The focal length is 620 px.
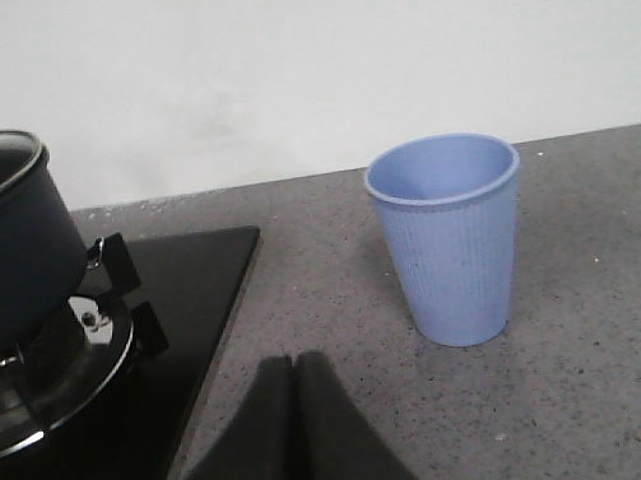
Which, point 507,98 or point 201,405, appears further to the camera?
point 507,98

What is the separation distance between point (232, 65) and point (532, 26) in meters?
0.261

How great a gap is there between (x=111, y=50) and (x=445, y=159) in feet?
1.202

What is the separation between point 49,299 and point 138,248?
183 mm

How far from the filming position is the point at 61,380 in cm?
39.7

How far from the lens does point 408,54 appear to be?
1.797 ft

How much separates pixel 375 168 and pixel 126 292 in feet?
0.750

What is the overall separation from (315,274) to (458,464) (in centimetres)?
19.8

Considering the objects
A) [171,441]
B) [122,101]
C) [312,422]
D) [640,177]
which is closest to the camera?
[312,422]

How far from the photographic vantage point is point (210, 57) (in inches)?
22.48

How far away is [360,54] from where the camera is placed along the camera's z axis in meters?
0.553

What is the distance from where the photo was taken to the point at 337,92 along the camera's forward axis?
57.3cm

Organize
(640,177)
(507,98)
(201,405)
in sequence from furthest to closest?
(507,98), (640,177), (201,405)

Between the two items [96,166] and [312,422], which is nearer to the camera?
[312,422]

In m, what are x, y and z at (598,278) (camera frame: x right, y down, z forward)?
(0.172, 0.024, 0.396)

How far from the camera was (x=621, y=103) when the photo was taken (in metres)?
0.551

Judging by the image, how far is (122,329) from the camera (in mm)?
441

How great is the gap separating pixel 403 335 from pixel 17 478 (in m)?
0.236

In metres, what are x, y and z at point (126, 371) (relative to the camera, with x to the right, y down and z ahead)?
(-0.127, 0.086, 0.409)

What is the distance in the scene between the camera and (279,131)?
600mm

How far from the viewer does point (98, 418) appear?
0.376 m

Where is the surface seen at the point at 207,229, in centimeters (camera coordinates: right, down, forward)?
(-10.4, -0.9, 56.7)

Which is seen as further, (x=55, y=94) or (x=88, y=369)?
(x=55, y=94)
